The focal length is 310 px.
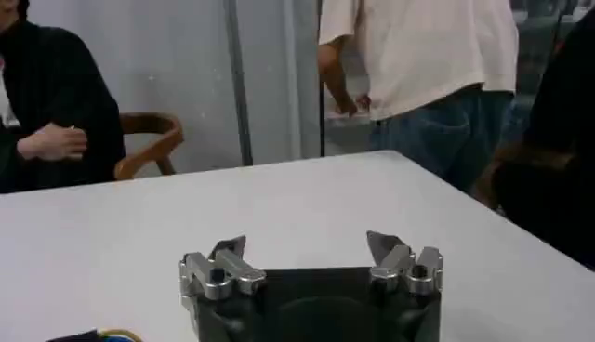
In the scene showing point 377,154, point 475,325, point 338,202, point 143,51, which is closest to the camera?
point 475,325

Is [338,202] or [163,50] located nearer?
[338,202]

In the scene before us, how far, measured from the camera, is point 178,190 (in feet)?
1.736

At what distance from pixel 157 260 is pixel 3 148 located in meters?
0.842

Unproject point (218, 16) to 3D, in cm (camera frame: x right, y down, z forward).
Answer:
(-43.4, -84.7, 161.4)

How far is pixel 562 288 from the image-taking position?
292 millimetres

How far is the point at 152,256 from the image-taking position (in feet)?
1.190

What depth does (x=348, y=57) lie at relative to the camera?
1497 millimetres

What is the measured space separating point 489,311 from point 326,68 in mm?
745

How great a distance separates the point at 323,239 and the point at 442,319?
157mm

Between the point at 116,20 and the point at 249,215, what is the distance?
161.2 cm

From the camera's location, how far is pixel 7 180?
2.784ft

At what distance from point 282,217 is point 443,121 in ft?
1.499

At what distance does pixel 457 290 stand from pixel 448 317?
38 millimetres

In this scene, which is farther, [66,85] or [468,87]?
[66,85]

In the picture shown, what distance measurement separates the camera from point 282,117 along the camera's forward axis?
1861mm

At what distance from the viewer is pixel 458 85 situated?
0.643 metres

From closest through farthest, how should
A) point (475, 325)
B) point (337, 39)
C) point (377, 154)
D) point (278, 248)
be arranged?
point (475, 325)
point (278, 248)
point (377, 154)
point (337, 39)

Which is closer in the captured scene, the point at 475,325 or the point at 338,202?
the point at 475,325

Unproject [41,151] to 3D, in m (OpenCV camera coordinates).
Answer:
(-0.734, -0.073, 0.860)

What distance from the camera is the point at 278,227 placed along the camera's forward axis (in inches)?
16.15

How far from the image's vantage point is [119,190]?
1.771 ft

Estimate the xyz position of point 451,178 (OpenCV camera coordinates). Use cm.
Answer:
(37.1, 0.5, 75.8)
